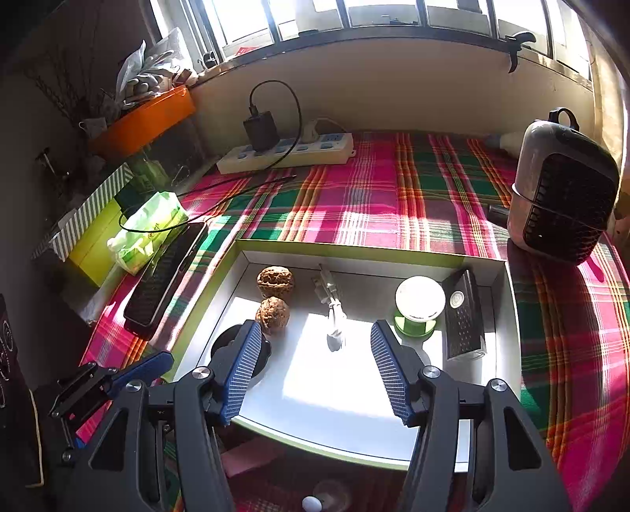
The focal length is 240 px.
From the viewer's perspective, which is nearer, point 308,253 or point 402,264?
point 402,264

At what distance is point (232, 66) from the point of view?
14.45 inches

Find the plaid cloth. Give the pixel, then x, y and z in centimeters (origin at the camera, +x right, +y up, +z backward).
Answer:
[375,188], at (7.8, 9.5, -28.8)

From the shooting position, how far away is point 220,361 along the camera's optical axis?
8.3 centimetres

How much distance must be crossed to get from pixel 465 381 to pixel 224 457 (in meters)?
0.171

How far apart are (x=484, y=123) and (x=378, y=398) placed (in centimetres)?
48.7

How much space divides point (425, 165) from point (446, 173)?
0.116ft

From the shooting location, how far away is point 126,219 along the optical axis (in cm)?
31.5

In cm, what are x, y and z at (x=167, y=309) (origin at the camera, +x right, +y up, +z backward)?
(-16.6, -5.2, -23.7)

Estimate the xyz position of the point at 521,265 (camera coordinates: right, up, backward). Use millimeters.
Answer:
(202, -1, -170)

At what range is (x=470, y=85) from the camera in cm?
27.2

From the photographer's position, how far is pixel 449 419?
51mm

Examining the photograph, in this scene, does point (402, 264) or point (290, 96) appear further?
point (290, 96)

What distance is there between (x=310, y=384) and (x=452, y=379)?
11.2cm

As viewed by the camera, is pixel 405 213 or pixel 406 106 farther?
pixel 406 106

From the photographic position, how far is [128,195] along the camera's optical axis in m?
0.428

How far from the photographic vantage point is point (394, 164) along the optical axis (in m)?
0.320

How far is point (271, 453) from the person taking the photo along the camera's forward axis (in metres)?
0.113
